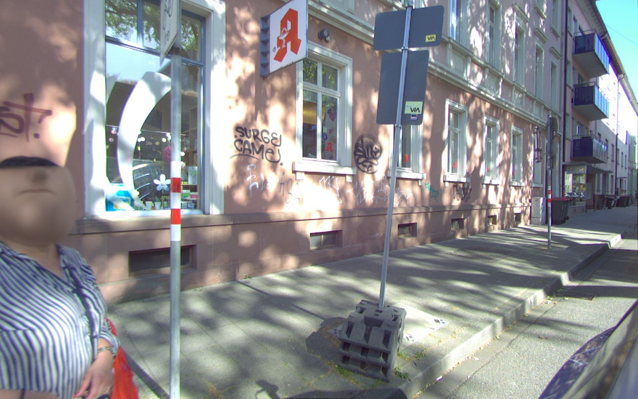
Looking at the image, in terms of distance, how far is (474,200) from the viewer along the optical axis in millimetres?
9875

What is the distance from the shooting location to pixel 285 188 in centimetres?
525

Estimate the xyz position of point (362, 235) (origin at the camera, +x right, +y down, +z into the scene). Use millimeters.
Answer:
(921, 734, 6377)

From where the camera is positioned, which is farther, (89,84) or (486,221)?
(486,221)

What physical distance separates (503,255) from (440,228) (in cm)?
175

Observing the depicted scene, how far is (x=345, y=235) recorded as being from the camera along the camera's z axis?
6064mm

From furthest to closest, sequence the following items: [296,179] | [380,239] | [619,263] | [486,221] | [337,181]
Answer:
[486,221]
[619,263]
[380,239]
[337,181]
[296,179]

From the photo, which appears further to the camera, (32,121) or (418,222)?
(418,222)

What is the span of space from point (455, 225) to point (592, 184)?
21.4 meters

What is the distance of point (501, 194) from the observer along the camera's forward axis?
11.3 metres

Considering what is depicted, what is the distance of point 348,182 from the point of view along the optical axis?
6198 millimetres

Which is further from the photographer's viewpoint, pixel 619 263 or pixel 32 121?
pixel 619 263

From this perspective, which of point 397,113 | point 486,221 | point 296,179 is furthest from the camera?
point 486,221

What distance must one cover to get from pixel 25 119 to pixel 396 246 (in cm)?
626

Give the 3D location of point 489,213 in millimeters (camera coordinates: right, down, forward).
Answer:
(5534, 541, 10467)

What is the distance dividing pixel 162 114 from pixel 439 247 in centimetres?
702

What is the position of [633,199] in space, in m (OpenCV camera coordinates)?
(33.34, 0.44, 34.52)

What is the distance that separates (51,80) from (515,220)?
1324 cm

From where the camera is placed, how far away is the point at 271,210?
505 centimetres

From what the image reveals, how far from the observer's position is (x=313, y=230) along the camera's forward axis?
219 inches

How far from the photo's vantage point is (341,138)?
6.27 metres

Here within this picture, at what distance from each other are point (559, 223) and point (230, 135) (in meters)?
14.1

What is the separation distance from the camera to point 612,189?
28.1 meters
